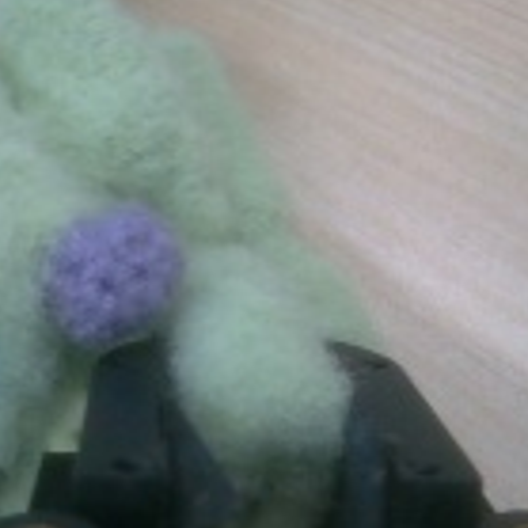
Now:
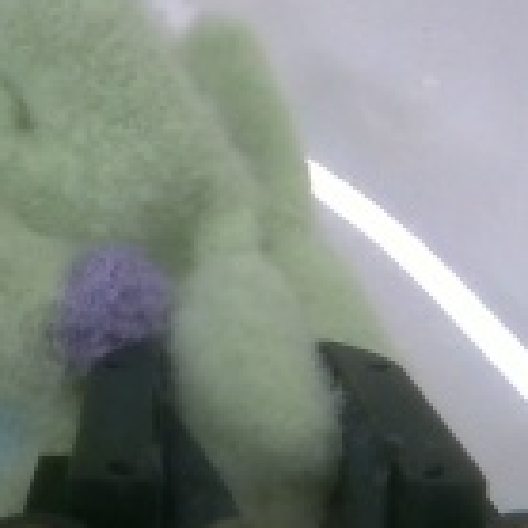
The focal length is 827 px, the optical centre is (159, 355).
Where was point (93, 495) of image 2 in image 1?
on the gripper
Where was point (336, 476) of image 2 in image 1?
on the gripper
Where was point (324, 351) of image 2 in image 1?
on the gripper
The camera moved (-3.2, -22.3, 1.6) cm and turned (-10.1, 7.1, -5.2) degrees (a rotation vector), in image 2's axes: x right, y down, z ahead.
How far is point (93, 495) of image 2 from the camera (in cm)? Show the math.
In image 1: it moves with the camera, so can't triangulate
Estimated depth ≈ 6.8 cm
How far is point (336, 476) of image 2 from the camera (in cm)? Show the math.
In image 1: it moves with the camera, so can't triangulate
Estimated depth ≈ 8.3 cm
